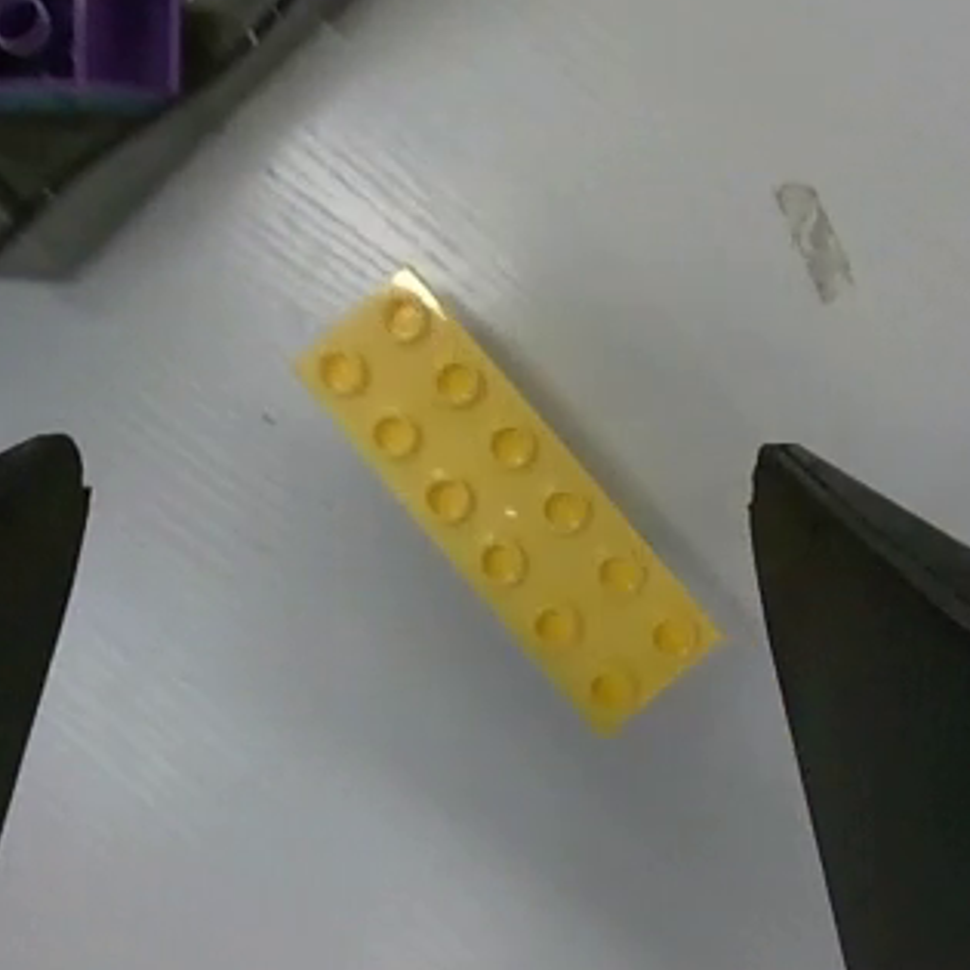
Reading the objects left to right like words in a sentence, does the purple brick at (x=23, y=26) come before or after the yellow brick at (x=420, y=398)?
Before.
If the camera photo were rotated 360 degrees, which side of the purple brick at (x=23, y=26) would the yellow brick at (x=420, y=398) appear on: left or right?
Right.
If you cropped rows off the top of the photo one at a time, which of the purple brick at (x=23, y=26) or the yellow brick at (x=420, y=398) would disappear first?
The purple brick.
